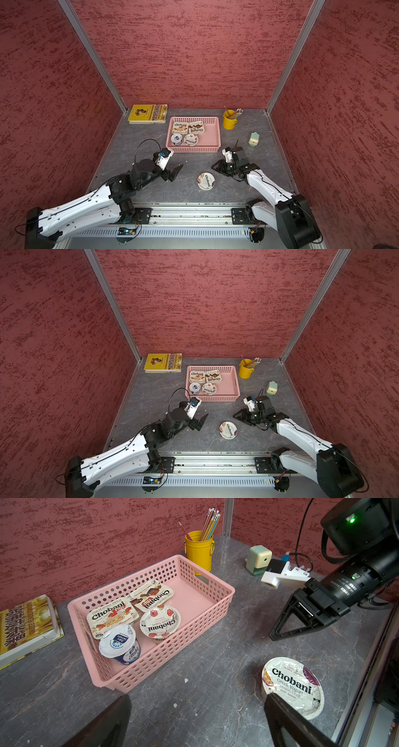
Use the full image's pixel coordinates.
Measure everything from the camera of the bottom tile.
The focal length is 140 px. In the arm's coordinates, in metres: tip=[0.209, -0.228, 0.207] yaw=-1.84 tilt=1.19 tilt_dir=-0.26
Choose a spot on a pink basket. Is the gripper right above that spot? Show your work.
Pink basket: at (164, 659)
Spot straight below the gripper: (201, 732)
Offset right in the image ≈ -0.078 m
Offset up in the image ≈ 0.122 m
Image right, in the arm's axes = (cos(yaw), sin(yaw)) = (cos(-1.84), sin(-1.84)) = (-0.266, -0.964)
Image up, in the arm's axes = (-sin(yaw), cos(yaw)) = (0.964, -0.266)
Move = offset right × image right + offset up × image up = -0.078 × (-0.266, -0.964) + 0.122 × (0.964, -0.266) = (0.138, 0.043) m
New position = tip + move = (0.209, -0.228) + (0.138, 0.043) = (0.347, -0.185) m
Distance to move = √(0.138² + 0.043²) = 0.145 m
Lined up (within 0.02 m)? 0.145 ≥ 0.02, so no
